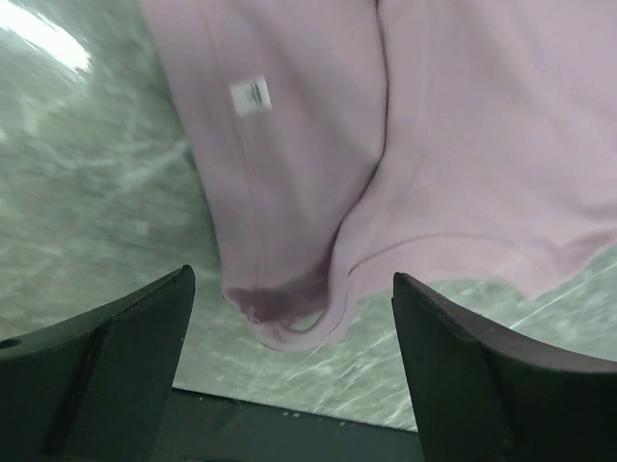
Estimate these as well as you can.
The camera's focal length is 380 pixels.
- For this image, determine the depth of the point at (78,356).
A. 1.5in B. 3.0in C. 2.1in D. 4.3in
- B.
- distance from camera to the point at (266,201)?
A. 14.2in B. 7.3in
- B.
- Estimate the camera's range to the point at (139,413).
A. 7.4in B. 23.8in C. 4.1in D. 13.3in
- C.
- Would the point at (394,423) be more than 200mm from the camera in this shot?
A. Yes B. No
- A.
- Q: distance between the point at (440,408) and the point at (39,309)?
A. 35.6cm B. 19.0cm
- B.
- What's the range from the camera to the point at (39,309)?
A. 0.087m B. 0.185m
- B.
